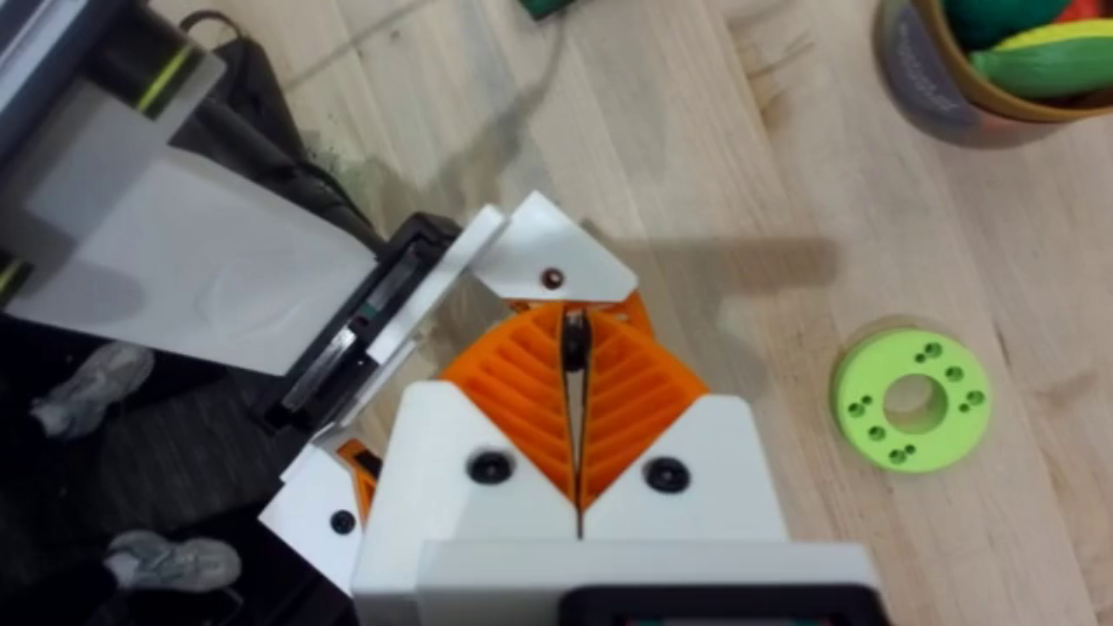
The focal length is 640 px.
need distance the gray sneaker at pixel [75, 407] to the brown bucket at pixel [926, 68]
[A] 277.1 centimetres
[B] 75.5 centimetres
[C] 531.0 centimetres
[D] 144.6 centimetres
D
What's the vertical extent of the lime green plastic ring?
2.1 centimetres.
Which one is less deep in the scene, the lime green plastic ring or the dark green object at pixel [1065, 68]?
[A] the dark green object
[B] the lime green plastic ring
A
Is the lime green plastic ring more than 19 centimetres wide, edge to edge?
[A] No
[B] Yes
A
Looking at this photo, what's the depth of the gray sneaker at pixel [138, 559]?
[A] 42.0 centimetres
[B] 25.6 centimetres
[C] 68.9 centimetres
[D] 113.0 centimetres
D
